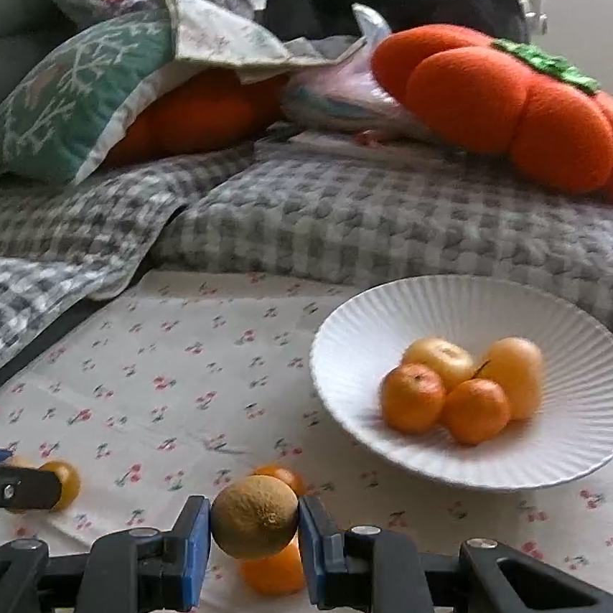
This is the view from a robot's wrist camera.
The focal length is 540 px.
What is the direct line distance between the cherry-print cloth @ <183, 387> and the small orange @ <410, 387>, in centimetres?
Around 17.2 centimetres.
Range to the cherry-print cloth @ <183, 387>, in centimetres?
It's 38.6 centimetres away.
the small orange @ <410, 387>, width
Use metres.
Looks like 0.036 metres.
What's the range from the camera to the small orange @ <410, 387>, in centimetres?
I'd say 28.0 centimetres.
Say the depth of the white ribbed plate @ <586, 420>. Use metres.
Estimated at 0.273 metres.
